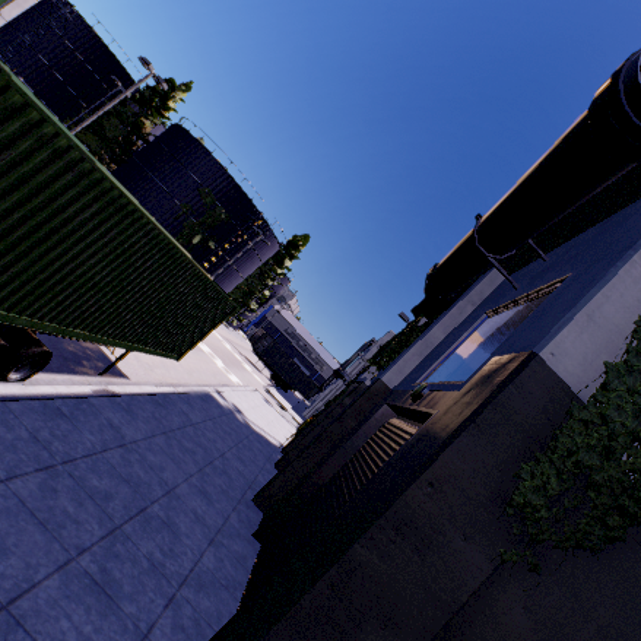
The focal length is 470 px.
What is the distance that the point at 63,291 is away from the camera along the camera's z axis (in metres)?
7.37

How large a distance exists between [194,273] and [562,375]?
8.31 metres

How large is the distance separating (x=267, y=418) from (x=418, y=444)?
25.2 m

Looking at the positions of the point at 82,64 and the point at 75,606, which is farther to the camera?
the point at 82,64

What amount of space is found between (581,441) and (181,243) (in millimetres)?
51865

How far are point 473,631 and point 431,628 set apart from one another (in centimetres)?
76

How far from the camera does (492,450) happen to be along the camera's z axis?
3.56 metres

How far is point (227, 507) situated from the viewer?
11199 millimetres

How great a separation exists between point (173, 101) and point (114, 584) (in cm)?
5973

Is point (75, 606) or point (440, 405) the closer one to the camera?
point (75, 606)

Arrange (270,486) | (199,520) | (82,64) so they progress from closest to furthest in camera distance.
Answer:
(199,520) → (270,486) → (82,64)

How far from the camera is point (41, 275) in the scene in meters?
6.68

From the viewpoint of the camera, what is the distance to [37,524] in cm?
582

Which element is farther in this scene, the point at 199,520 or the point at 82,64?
the point at 82,64

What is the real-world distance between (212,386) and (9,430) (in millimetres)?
16442

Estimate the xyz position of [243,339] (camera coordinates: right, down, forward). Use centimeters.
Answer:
(-1241, 334, 8018)

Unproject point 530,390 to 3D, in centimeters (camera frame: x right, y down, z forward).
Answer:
(173, 58, 362)

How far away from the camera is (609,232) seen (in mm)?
7587

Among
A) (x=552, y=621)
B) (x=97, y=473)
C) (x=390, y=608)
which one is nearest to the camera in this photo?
(x=390, y=608)

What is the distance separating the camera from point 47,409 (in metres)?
8.21

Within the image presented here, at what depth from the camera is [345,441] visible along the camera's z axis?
39.8 ft

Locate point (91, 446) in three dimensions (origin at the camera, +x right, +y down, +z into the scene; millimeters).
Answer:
(-3823, 2153, 8387)

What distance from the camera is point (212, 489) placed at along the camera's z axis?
11.4 m
